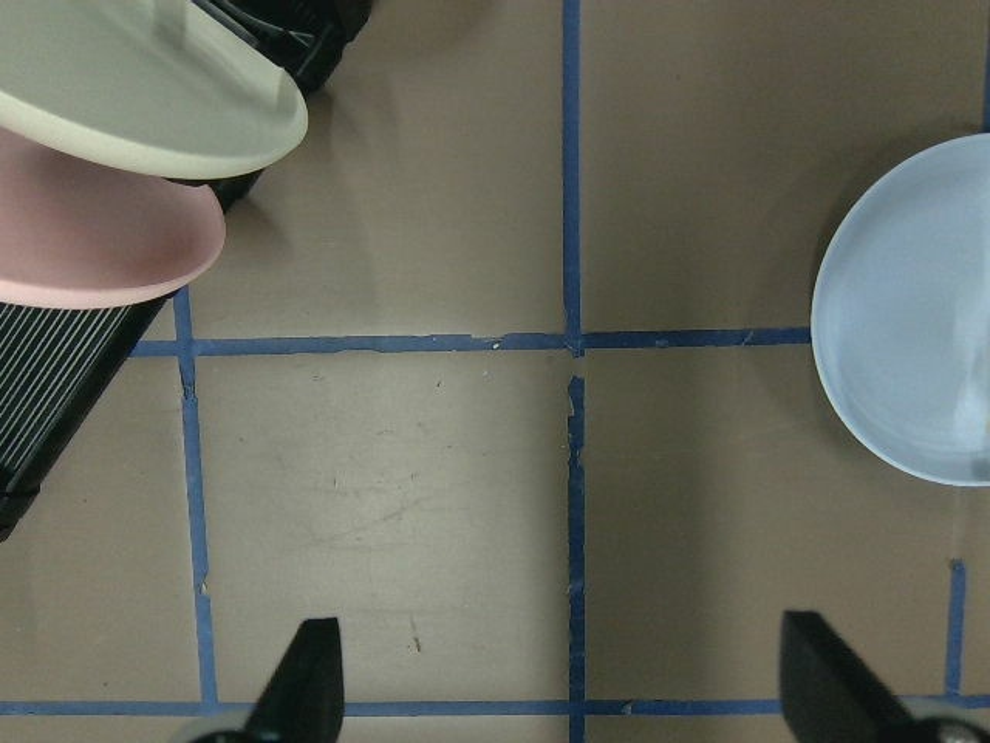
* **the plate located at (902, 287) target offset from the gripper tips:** right: 22.8 centimeters; up: 7.9 centimeters; forward: 28.3 centimeters
